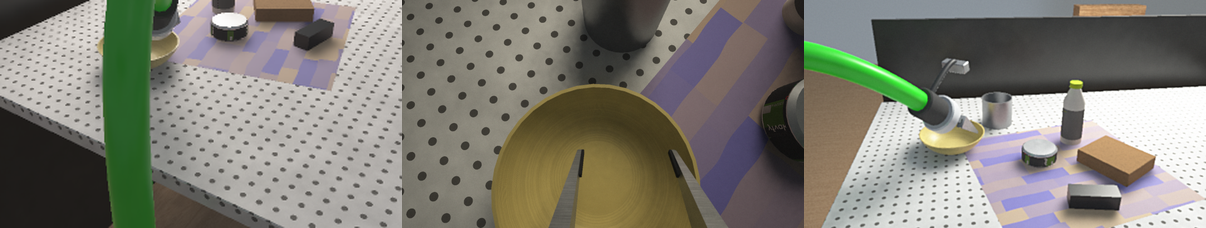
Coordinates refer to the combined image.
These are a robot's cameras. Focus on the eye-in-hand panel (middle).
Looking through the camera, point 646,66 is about 20.9 cm away.
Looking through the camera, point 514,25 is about 21.8 cm away.
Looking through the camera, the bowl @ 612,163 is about 18.5 cm away.
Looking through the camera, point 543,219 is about 16.3 cm away.
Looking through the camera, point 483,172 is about 18.6 cm away.
